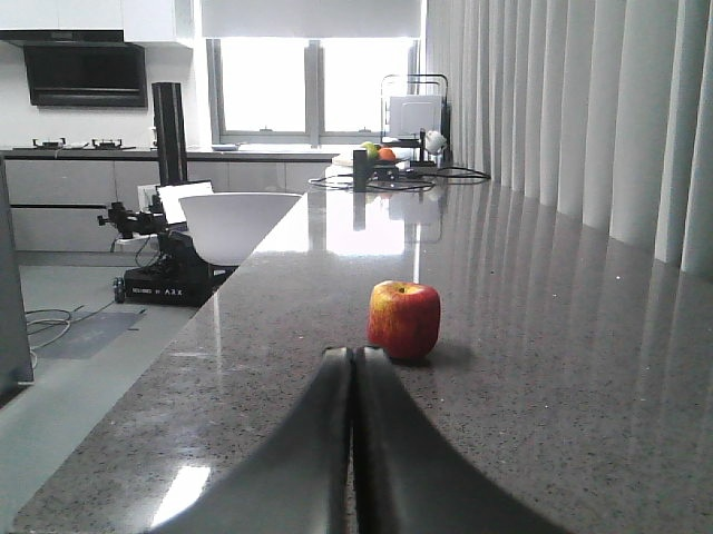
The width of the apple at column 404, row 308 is 6.3 cm.
